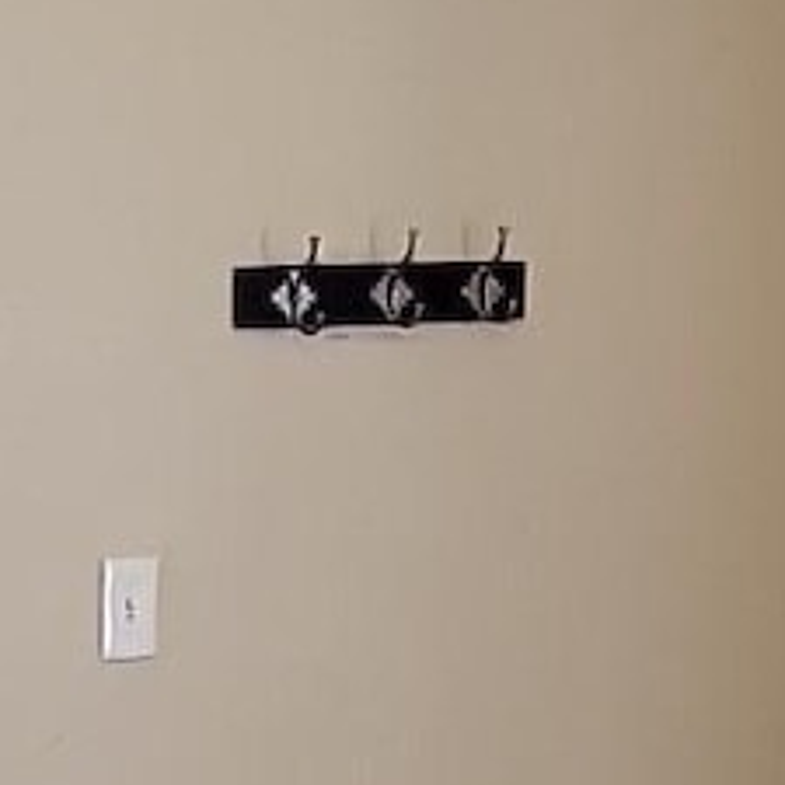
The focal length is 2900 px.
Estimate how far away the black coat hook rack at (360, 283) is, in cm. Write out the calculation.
Edge pixels: (229, 295), (528, 283)
True size ≈ 36.4 cm
Size in the image = sqrt((528 - 229)^2 + (295 - 283)^2) = 299 px
Distance = focal length * true size / size in the image = 2900 * 36.4 / 299 = 353.0 cm
